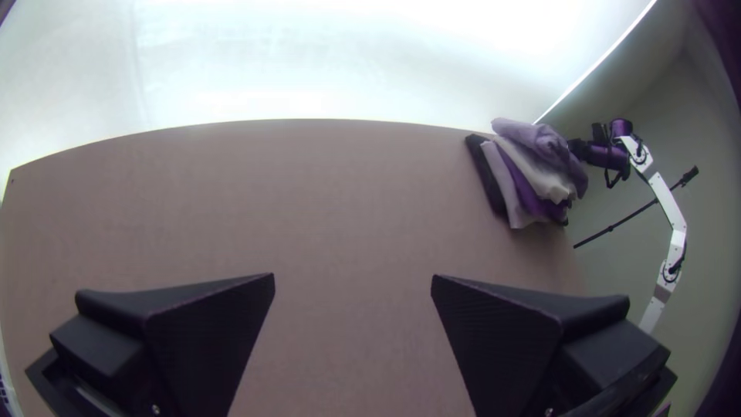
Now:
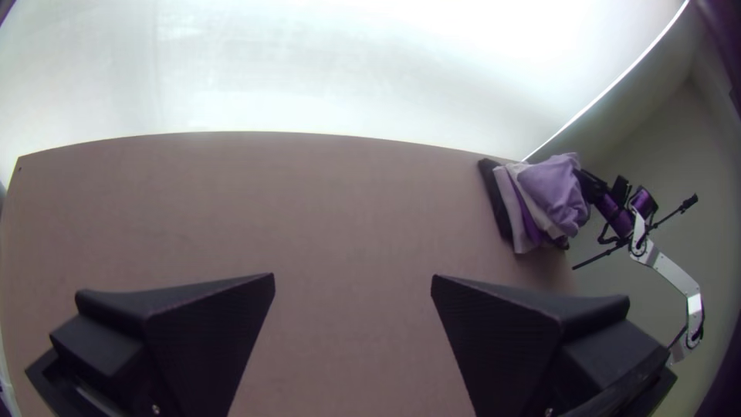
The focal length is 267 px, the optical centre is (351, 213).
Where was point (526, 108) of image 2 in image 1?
[516, 84]
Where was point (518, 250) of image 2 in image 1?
[514, 225]
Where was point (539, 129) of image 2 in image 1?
[533, 105]
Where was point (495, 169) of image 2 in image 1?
[483, 144]
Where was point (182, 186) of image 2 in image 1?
[171, 178]
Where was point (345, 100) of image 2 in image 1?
[329, 86]
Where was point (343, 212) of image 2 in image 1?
[327, 193]
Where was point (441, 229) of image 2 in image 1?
[429, 206]
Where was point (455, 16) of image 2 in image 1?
out of view
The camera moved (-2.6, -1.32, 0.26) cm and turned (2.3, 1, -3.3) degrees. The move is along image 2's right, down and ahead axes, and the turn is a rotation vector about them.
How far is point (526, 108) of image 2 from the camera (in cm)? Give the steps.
Match in image 1: (516, 84)
Lens distortion: too large to triangulate
Depth by eye: about 63.3 cm
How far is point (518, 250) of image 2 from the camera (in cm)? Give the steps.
Match in image 1: (514, 225)
Lens distortion: too large to triangulate
Depth by eye: about 44.2 cm
